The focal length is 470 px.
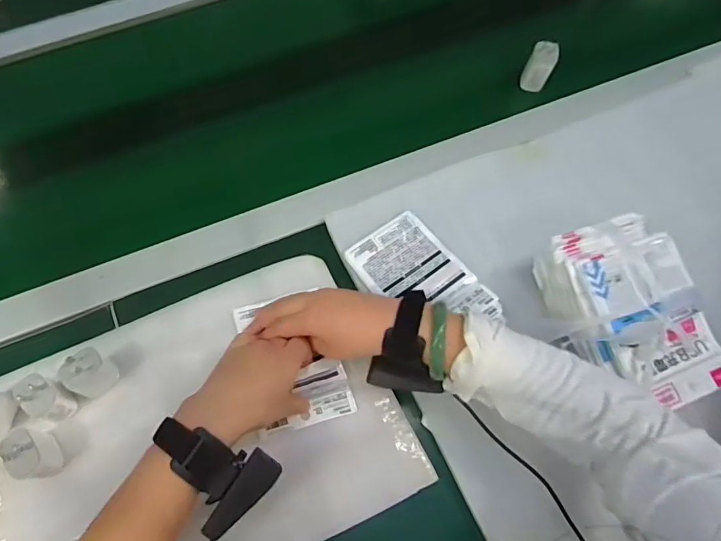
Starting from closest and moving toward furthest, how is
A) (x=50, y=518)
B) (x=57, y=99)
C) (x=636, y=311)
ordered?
(x=50, y=518) < (x=636, y=311) < (x=57, y=99)

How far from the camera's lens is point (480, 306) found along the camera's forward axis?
51.9 cm

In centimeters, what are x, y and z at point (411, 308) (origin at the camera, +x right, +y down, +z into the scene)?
(4.1, 3.4, 42.5)

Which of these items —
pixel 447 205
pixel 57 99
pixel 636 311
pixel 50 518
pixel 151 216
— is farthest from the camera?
pixel 151 216

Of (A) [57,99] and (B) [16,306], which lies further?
(A) [57,99]

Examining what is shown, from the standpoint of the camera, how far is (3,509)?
1.265 feet

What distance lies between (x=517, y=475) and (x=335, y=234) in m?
0.296

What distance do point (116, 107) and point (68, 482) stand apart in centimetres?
59.5

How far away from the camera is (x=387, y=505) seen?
43.8 centimetres

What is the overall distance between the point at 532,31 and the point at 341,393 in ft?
2.488

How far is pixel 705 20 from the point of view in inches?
53.37

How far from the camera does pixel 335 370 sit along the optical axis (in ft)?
1.548

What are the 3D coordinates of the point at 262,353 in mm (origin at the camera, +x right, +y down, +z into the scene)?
(-89, 74, 407)

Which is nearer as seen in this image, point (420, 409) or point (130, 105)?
point (420, 409)

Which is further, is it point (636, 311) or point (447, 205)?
point (447, 205)

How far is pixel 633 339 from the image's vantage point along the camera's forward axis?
462mm

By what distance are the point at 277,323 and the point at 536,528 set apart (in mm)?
288

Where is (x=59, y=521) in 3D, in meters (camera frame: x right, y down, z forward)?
(-0.271, 0.227, 0.380)

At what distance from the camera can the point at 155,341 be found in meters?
0.468

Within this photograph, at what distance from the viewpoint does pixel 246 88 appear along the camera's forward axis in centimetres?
79.5

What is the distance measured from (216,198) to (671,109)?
672mm

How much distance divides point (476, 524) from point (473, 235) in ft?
0.998

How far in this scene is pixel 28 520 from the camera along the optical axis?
0.379 metres
